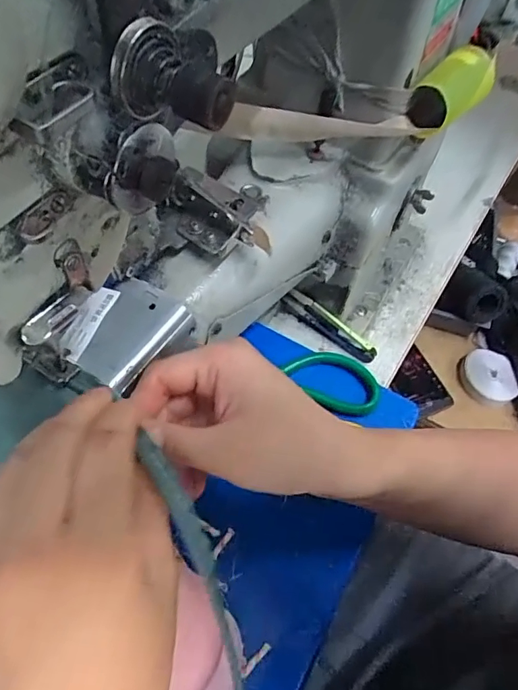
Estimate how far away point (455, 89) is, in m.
0.34
